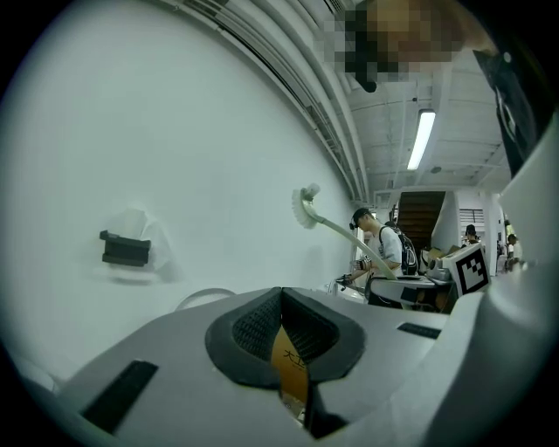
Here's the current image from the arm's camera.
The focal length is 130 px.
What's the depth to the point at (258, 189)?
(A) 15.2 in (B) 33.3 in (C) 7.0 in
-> B
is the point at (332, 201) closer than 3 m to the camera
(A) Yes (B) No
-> A
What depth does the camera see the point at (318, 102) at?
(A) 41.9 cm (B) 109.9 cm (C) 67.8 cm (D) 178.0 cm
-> B
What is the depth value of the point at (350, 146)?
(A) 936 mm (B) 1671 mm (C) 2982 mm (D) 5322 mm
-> B
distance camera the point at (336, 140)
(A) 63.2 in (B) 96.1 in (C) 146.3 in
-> A
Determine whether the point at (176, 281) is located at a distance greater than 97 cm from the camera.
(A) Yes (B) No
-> B
